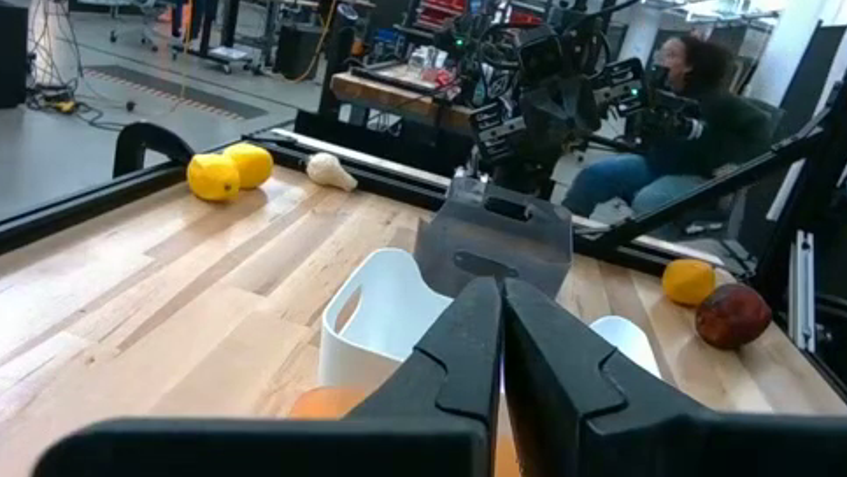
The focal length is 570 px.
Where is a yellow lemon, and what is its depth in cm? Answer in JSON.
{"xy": [213, 174], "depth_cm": 59.9}
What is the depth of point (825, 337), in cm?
75.2
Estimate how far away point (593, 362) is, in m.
0.071
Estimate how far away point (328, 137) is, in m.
1.765
